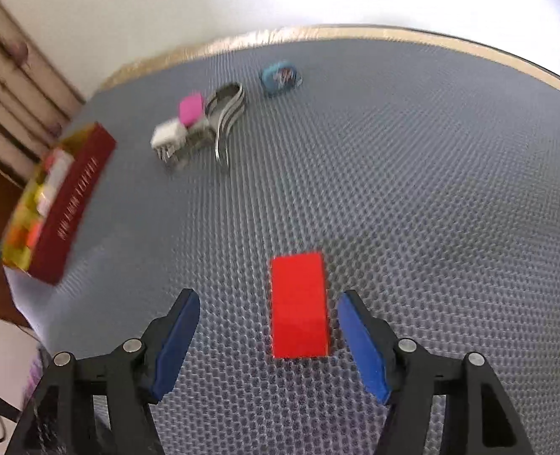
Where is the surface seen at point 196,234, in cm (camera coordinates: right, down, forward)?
(-8.2, 0.7, 24.7)

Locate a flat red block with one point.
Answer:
(299, 305)

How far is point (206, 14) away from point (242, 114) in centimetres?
31.5

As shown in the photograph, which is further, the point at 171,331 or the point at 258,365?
the point at 258,365

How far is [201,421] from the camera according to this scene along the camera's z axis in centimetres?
16.7

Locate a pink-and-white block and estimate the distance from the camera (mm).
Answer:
(180, 123), 285 mm

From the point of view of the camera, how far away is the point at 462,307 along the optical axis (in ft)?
0.51

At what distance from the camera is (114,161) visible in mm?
357

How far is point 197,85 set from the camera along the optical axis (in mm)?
379

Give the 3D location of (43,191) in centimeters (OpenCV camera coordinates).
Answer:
(-36.9, -5.7, 27.6)

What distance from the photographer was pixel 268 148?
0.27 metres

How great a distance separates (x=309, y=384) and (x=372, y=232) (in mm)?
128

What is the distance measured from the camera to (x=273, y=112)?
0.29 metres

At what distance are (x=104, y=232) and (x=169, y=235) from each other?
0.12 meters

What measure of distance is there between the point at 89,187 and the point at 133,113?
17.9 cm

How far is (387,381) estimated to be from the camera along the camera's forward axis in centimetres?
6.4

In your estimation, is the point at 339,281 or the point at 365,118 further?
the point at 365,118

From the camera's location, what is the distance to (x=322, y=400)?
157 mm

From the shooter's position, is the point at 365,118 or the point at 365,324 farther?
the point at 365,118
